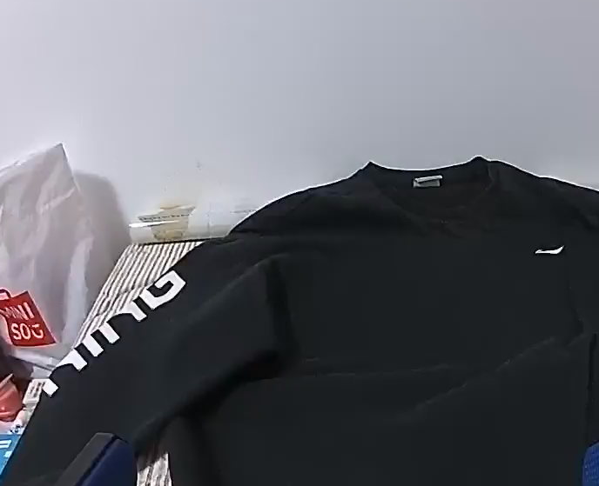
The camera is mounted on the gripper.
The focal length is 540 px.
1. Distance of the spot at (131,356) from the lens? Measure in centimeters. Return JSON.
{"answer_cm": 49.0}
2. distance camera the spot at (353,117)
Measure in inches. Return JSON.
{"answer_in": 28.1}
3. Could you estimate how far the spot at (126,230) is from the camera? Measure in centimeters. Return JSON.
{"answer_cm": 77.7}
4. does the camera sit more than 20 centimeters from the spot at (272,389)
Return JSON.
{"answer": true}
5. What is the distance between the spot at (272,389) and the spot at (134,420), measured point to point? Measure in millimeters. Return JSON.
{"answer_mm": 116}
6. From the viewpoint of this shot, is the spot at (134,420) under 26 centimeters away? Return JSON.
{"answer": false}
